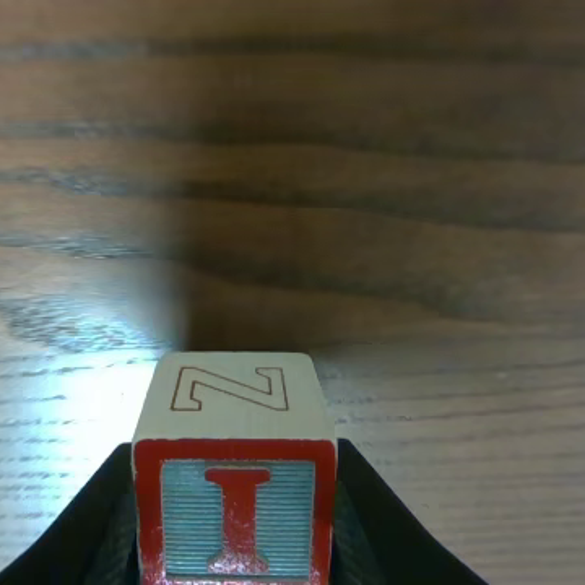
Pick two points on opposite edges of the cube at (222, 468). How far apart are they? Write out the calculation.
Actual size ≈ 2.9 cm
Opposite edges: (134, 468), (335, 468)
Apparent size = 335 − 134 = 201 px
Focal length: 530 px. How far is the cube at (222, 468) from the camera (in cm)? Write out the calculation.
Depth = focal length × actual size ÷ apparent size = 530 × 2.9 ÷ 201 = 7.6 cm
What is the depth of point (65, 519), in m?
0.068
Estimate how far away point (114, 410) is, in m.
0.122
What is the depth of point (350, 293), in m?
0.114
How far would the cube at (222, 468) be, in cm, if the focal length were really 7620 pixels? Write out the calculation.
Depth = focal length × actual size ÷ apparent size = 7620 × 2.9 ÷ 201 = 109.9 cm
